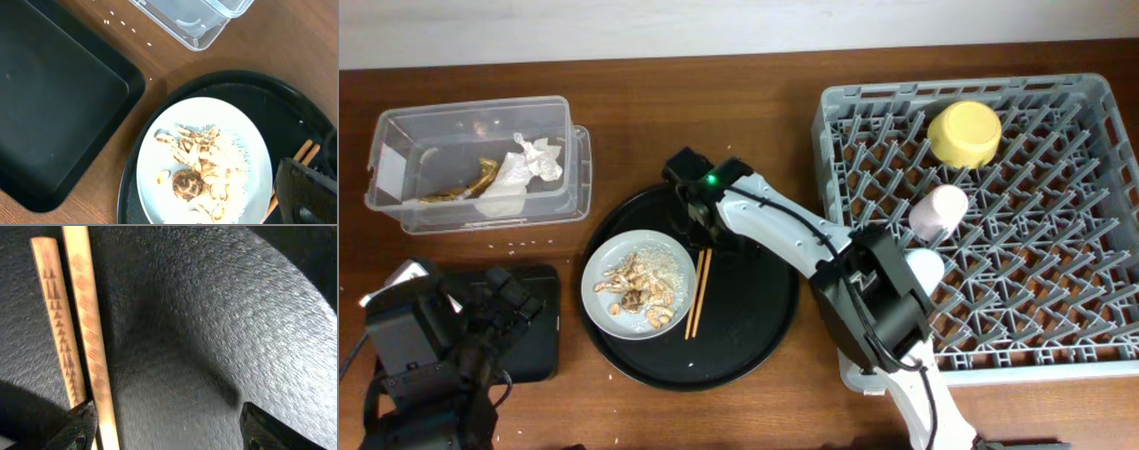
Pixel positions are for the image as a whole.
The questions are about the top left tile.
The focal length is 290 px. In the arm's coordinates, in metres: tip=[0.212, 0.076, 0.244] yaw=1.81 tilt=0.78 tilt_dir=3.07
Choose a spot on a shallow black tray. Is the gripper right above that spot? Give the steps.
Shallow black tray: at (6, 82)
Where the gripper would land: (74, 160)
Offset right in the image: about -0.083 m
Offset up in the image: about 0.086 m
Image right, in the arm's axes = (cos(yaw), sin(yaw)) = (cos(1.81), sin(1.81)) = (-0.237, 0.972)
Image up, in the arm's axes = (-sin(yaw), cos(yaw)) = (-0.972, -0.237)
Move = offset right * image right + offset up * image up = -0.083 * (-0.237, 0.972) + 0.086 * (-0.972, -0.237) = (-0.064, -0.101) m
Goal = tip + move = (0.212, 0.076) + (-0.064, -0.101) = (0.148, -0.025) m
Length of the move = sqrt((-0.064)^2 + (-0.101)^2) = 0.120 m
Lined up (within 0.02 m)? 0.120 >= 0.02, so no
